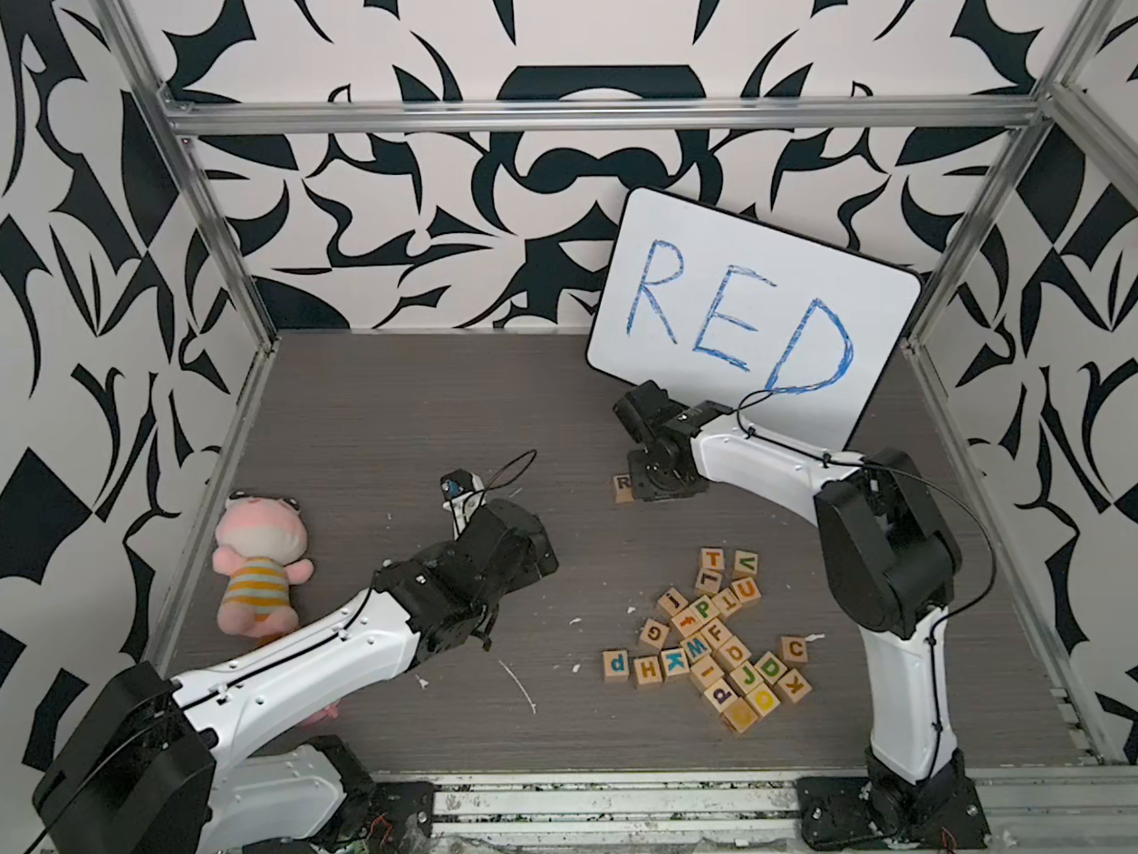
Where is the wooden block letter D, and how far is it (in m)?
(769, 666), 0.836 m
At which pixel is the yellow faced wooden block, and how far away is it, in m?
(738, 713), 0.804 m
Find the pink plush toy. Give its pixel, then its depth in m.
(263, 540), 0.893 m
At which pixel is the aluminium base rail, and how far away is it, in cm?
(479, 821), 76.7 cm
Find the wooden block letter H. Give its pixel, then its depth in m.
(647, 668), 0.835 m
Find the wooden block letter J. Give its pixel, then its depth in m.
(747, 676), 0.831 m
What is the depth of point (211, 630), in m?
0.83
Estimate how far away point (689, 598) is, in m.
0.90
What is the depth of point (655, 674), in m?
0.83
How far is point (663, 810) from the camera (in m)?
0.77
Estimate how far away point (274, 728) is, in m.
0.48
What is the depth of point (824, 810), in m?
0.76
